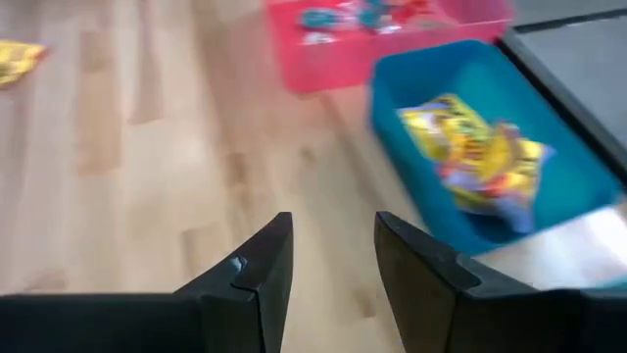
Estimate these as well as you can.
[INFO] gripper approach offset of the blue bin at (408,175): 16.1 centimeters
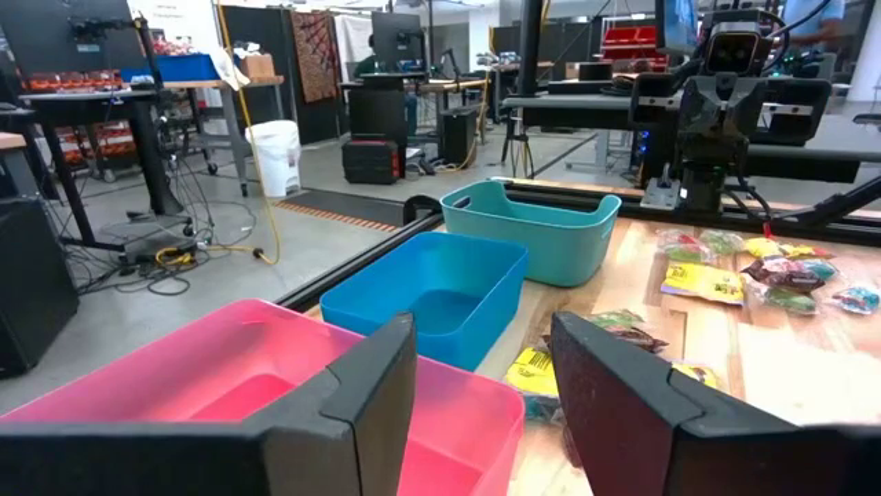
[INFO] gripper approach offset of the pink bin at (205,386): 19.4 centimeters
